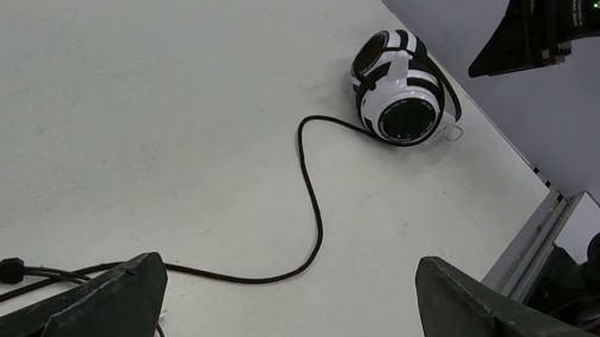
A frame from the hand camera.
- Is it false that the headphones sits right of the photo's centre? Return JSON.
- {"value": "no"}
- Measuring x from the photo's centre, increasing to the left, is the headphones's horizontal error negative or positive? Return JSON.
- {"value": "negative"}
